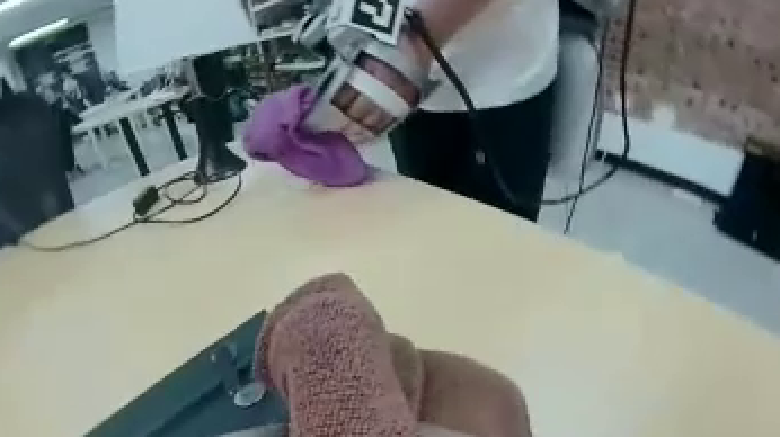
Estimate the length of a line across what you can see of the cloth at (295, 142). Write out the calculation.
True size ≈ 13.7 cm
Endpoints: (264, 100), (326, 184)
Size in the image = √((326 - 264)² + (184 - 100)²) = 104 px
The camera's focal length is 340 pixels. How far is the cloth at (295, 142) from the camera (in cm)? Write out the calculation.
Depth = focal length × true size / size in the image = 340 × 13.7 / 104 = 44.8 cm
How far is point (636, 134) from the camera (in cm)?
183.5
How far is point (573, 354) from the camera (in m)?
0.198
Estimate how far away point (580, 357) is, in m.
0.196
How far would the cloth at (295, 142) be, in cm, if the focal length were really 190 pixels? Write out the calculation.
Depth = focal length × true size / size in the image = 190 × 13.7 / 104 = 25.0 cm
